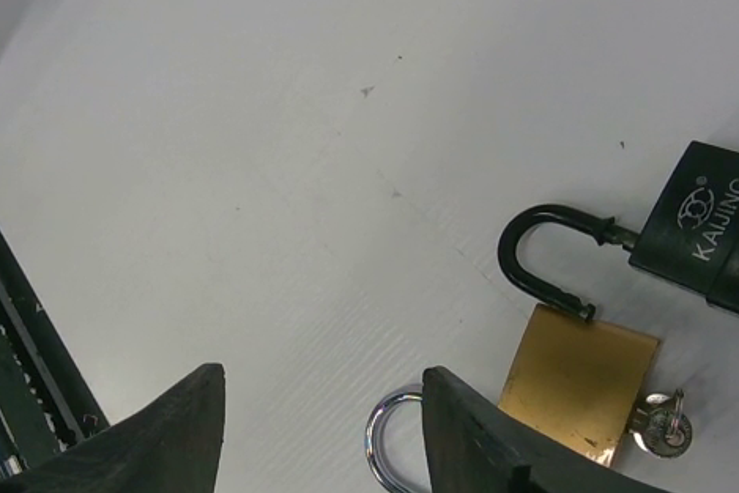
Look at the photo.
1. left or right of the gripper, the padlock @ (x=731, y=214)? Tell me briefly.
Right!
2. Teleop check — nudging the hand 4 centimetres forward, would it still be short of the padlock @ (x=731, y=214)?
Yes.
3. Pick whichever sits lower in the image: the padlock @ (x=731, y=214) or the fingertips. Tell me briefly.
In the image, the fingertips appear lower than the padlock @ (x=731, y=214).
